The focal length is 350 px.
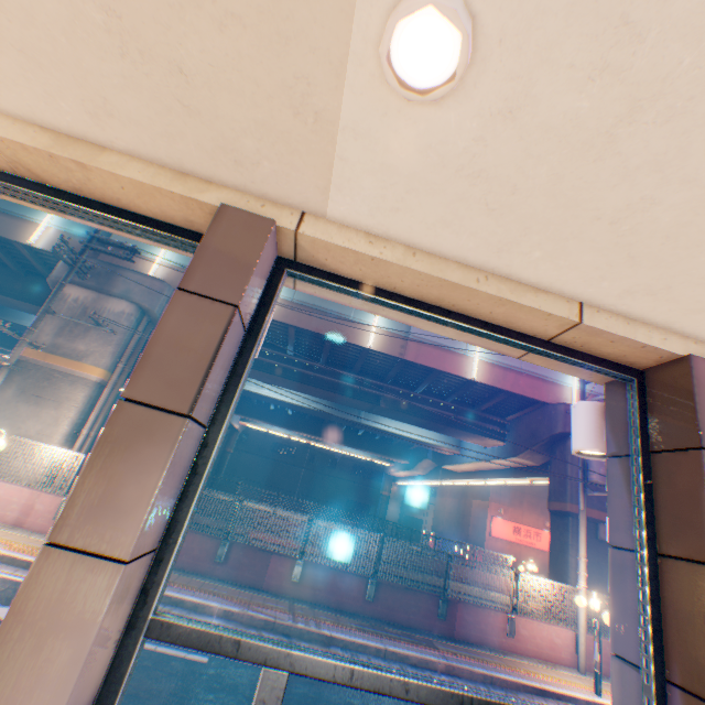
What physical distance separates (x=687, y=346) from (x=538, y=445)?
54.5 feet

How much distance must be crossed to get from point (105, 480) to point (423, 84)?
1918 millimetres

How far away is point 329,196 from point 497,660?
12861mm

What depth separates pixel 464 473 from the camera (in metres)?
25.6

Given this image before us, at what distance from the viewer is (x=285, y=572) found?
1052 centimetres

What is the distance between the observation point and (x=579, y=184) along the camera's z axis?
4.89 ft

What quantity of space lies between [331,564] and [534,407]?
12197 millimetres

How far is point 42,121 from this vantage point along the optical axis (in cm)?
192

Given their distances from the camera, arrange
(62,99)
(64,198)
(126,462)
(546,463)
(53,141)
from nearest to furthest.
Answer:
1. (126,462)
2. (62,99)
3. (53,141)
4. (64,198)
5. (546,463)

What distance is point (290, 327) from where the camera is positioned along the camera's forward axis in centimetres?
1609

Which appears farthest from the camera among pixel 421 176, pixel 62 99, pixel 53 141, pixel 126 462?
pixel 53 141

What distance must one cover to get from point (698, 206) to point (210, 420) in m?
2.39

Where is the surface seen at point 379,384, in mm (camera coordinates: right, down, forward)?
(1456, 1753, 19016)

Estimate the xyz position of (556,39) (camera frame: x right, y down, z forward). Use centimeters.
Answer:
(63, -97, 109)

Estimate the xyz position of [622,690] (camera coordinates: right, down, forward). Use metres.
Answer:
(1.48, 1.85, 1.93)

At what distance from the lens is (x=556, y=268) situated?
6.41ft

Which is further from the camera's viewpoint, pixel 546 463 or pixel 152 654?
pixel 546 463

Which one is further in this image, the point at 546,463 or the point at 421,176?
the point at 546,463

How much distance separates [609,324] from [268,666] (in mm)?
2531

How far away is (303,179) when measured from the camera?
1.83 meters

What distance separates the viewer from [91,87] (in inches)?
65.0

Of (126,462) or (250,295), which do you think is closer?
(126,462)

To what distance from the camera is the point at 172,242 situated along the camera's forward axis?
2.25 metres
